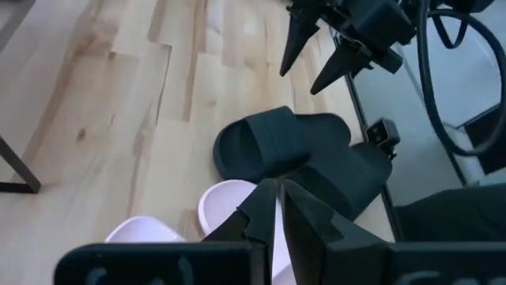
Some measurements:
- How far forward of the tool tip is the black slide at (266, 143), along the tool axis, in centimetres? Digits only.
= 21.9
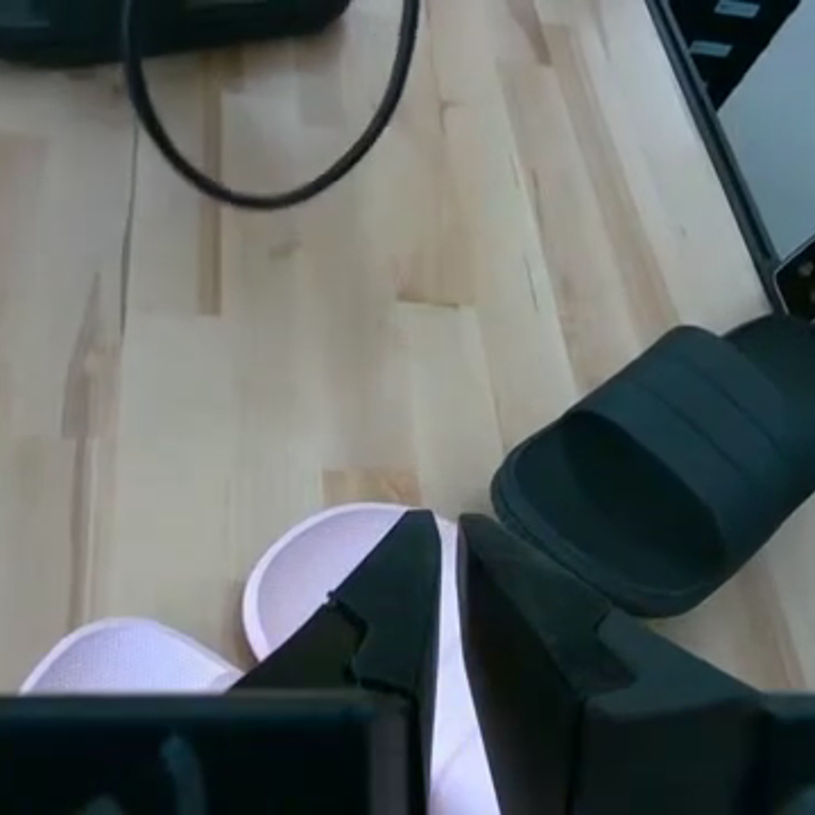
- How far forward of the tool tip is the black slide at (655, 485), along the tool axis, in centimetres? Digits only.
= 16.7
